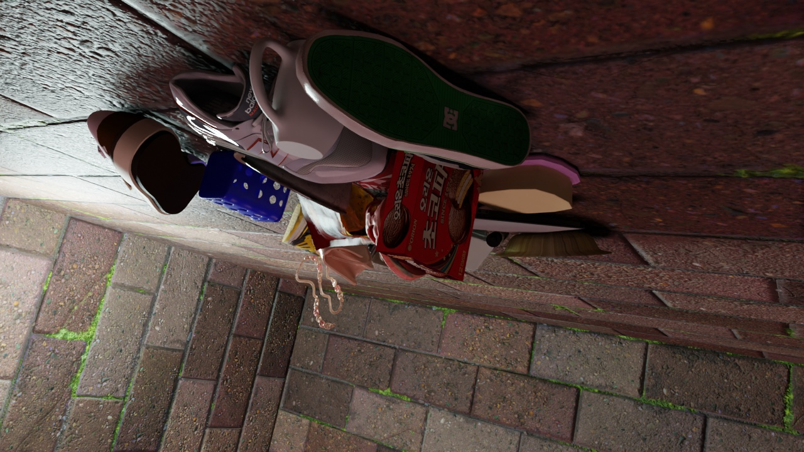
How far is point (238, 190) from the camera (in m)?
0.895
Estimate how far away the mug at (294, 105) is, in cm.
51.0
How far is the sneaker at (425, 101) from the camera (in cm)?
51.5
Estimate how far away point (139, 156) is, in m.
0.857
